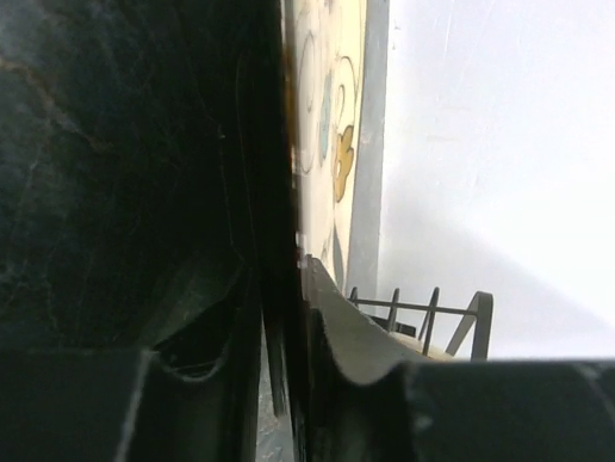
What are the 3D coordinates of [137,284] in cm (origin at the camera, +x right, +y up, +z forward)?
(-4.3, -1.3, 11.6)

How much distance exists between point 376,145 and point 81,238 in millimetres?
392

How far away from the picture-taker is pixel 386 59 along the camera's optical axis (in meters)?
0.425

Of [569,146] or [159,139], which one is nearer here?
[159,139]

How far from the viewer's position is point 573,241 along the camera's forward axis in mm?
622

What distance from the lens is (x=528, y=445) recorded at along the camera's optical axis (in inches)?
1.24

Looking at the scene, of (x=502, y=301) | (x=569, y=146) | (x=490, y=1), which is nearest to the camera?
(x=490, y=1)

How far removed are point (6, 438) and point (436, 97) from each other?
0.499 metres

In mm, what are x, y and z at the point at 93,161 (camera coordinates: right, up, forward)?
(-43, 14, 92)

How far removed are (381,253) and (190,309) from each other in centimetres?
65.4

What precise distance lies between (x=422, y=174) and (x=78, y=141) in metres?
0.538

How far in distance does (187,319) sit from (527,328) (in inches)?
33.86

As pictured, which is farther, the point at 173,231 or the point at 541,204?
the point at 541,204

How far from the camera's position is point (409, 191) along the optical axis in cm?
62.4

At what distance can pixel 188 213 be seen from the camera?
0.134m

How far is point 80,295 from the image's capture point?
3.81 inches

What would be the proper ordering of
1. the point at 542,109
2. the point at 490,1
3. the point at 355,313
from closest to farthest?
the point at 355,313
the point at 490,1
the point at 542,109

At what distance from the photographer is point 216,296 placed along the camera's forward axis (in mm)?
164

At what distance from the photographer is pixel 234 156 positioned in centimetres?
15.5

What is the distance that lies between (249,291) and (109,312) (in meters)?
0.033

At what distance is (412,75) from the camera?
464mm

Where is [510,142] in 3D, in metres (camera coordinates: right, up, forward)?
(0.219, 0.095, 0.507)

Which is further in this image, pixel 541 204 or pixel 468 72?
pixel 541 204
